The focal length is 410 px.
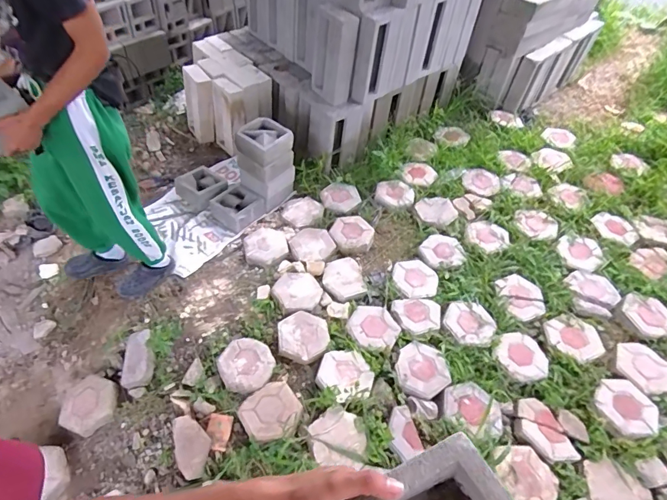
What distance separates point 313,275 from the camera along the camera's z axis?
182.4 cm

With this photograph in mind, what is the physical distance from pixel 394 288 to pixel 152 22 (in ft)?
6.77

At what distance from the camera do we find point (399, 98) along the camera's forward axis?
2.31 m

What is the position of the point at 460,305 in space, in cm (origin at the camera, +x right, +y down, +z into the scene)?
(52.7, 23.3, 178.6)

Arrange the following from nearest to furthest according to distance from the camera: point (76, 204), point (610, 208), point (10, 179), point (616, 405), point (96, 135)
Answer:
point (96, 135)
point (76, 204)
point (616, 405)
point (10, 179)
point (610, 208)

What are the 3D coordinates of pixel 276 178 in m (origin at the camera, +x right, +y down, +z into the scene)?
(-0.290, -0.357, 2.016)

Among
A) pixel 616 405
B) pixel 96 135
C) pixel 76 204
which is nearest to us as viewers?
pixel 96 135

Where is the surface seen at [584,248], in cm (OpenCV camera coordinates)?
(115.0, -0.6, 203.2)

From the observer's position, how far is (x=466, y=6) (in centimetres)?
231.5

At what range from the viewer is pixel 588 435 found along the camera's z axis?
1.50 metres

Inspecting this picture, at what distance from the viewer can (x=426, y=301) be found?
1768 mm

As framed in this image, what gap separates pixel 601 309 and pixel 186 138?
7.231ft

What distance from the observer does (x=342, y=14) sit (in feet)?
6.21

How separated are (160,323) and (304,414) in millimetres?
681

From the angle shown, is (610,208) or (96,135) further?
(610,208)

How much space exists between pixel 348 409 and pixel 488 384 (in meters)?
0.54

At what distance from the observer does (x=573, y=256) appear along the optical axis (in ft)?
6.54

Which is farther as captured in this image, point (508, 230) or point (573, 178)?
point (573, 178)

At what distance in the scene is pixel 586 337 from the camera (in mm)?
1731

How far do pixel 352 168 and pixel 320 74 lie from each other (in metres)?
0.51

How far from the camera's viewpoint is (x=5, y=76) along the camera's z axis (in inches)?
38.19

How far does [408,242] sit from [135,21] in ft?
6.35
